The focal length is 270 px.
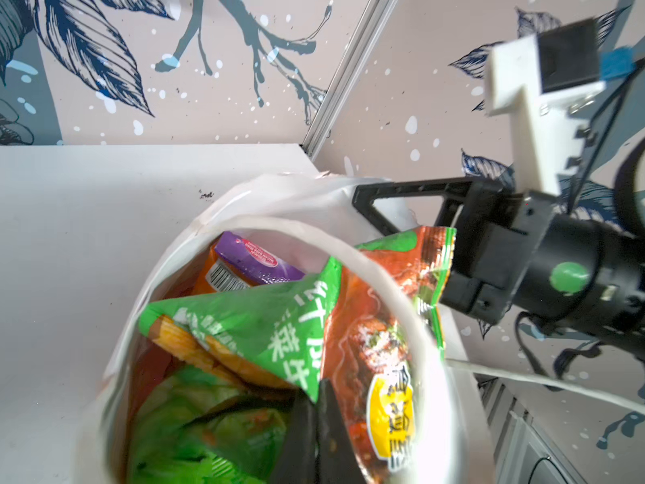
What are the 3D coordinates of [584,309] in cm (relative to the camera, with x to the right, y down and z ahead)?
(13.5, 3.3, 14.6)

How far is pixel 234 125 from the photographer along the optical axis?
631 millimetres

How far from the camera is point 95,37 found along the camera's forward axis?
38.0 centimetres

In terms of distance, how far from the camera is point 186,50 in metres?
0.46

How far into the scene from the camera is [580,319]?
0.15 m

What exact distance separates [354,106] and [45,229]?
65.7 centimetres

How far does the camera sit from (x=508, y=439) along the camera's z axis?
0.53 metres

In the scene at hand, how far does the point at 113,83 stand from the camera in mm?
432

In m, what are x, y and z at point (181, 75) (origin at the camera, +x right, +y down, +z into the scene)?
(-0.261, -0.286, 0.486)

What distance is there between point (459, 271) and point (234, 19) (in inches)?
21.74

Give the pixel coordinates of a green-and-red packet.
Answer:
[371, 335]

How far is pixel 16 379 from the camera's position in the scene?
26.6 cm

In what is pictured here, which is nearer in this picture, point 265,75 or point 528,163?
point 528,163

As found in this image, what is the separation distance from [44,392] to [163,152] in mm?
404

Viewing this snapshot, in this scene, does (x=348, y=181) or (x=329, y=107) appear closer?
(x=348, y=181)

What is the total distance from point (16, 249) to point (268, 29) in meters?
0.52

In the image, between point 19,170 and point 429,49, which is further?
point 429,49

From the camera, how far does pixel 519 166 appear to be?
16.2cm
